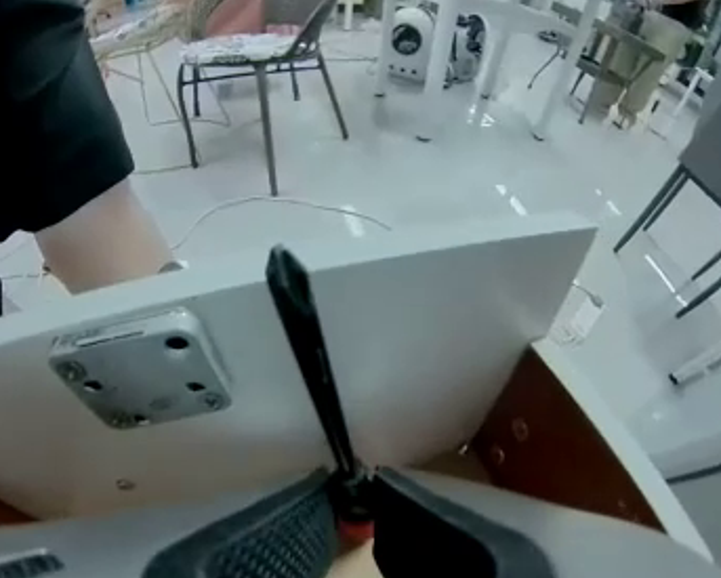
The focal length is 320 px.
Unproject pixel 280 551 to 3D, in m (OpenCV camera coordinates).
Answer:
(-0.019, 0.064, 0.062)

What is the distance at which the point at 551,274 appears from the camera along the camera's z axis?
4.30 inches

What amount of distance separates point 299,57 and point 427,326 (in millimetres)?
916

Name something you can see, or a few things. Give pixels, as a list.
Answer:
- screwdriver (307, 366)

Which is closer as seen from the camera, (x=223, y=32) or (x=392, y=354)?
(x=392, y=354)

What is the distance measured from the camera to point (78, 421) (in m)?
0.078

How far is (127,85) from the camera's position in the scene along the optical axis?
5.139ft

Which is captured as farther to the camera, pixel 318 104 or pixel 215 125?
pixel 318 104

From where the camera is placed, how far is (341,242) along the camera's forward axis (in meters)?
0.086

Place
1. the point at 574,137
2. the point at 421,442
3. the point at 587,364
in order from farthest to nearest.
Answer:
the point at 574,137
the point at 587,364
the point at 421,442

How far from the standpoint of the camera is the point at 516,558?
0.046m

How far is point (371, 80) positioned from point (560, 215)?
193.2cm

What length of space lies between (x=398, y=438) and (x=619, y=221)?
1542 mm

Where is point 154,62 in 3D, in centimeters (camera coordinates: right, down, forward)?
(-142.5, -161.7, 173.4)

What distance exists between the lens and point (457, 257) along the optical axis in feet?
0.297

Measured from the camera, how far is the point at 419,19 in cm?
140.1

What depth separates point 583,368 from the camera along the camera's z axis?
2.485 feet

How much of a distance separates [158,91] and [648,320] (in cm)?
253.3
